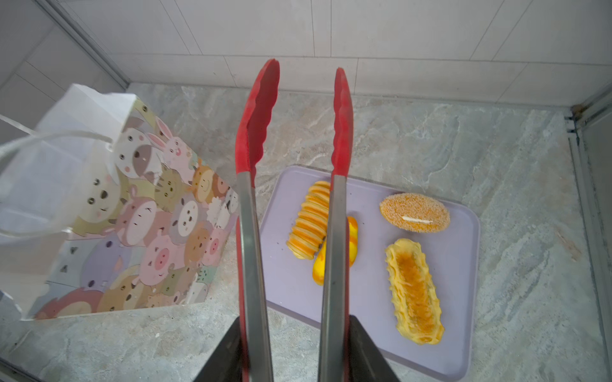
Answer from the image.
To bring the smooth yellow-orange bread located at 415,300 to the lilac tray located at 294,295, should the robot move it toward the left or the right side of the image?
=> left
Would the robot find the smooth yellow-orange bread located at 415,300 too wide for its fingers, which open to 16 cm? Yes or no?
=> no
